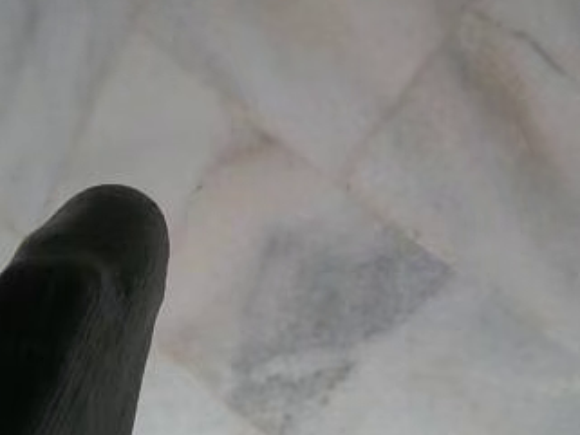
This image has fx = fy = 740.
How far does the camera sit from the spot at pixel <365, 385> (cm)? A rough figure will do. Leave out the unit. 66
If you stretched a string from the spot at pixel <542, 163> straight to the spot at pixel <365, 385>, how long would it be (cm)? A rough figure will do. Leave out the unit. 25
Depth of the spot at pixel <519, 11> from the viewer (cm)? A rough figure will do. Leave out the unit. 60
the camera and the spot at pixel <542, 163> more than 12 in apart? Yes.
